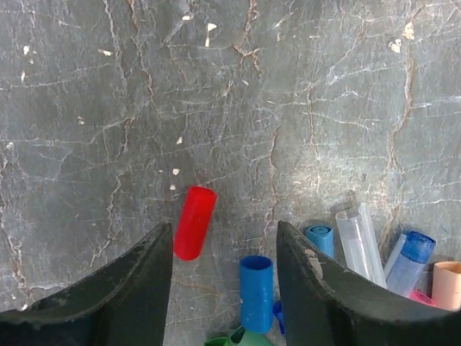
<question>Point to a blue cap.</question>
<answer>(256, 291)</answer>
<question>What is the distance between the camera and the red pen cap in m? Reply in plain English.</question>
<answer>0.159 metres, roughly.</answer>
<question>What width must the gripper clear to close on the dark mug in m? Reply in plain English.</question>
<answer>I can't spot any dark mug.</answer>
